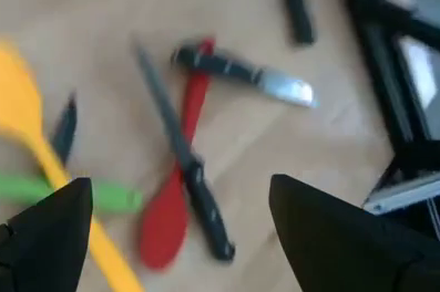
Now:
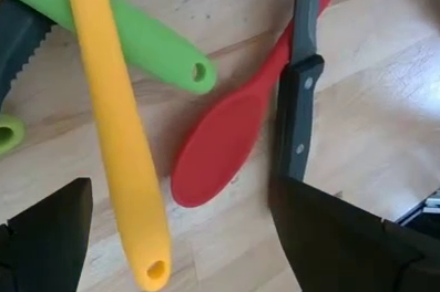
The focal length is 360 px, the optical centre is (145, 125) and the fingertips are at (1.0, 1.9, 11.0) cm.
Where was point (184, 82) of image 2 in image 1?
[120, 207]
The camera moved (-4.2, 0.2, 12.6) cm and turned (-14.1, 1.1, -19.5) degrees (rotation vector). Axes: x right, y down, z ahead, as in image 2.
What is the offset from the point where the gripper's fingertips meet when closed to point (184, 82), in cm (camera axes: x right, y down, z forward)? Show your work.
In image 1: (120, 207)
Lens distortion: small
With the camera's turn undone = (120, 207) rotated by (14.1, -1.1, 19.5) degrees = (103, 105)
Disparity in x = 103 - 184 = -81 px
Pixels from centre = 103 - 145 = -42 px
Depth = (focal length × move right - pixels from centre × move ahead) / disparity = (360 × (-4.2) - (-42) × 12.6) / (-81) = (-1512 - (-529.2)) / (-81) = -982.8 / (-81) = 12.1 cm
Right of the camera = (x - centre x) × depth / focal length = (184 - 145) × 12.1 / 360 = 1.3 cm
Down from the camera = (y - centre y) × depth / focal length = (82 - 125) × 12.1 / 360 = -1.4 cm
Offset = (right, down, depth) - fingertips = (1.3, -1.4, 12.1) - (1.0, 1.9, 11.0) = (0.3, -3.3, 1.1) cm
Between the fingers? no
